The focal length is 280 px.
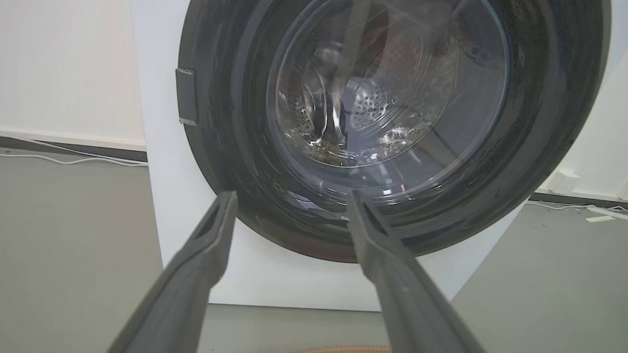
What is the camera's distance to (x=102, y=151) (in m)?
1.022

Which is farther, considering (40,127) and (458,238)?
(40,127)

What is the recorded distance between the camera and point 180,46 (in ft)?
0.820

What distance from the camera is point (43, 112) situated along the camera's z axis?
96.6 centimetres

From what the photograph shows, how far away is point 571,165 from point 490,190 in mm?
929

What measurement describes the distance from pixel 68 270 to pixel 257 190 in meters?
0.560

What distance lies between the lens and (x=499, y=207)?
0.397 meters

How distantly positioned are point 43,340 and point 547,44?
0.874m

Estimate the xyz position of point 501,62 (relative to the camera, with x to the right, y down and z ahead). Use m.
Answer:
(0.217, -0.133, 0.322)

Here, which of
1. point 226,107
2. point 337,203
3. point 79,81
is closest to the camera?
point 226,107

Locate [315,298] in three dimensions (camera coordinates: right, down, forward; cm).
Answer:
(0.1, 23.2, 53.9)

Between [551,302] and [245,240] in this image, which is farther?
[551,302]

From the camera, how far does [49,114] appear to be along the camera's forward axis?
97.3 cm

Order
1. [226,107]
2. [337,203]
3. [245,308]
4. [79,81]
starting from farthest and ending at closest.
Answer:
1. [79,81]
2. [245,308]
3. [337,203]
4. [226,107]

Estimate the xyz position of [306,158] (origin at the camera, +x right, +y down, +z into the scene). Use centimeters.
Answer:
(-1.2, -2.4, 37.4)

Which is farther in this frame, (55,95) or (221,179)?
(55,95)

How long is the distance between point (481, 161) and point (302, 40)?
28.8 centimetres

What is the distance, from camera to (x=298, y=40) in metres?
0.290

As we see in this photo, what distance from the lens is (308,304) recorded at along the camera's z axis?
1.801ft

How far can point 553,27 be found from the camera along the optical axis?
0.278 meters

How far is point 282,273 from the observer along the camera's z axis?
0.487 m

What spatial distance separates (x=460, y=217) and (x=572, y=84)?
203 millimetres

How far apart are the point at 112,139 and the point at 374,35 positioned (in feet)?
3.797
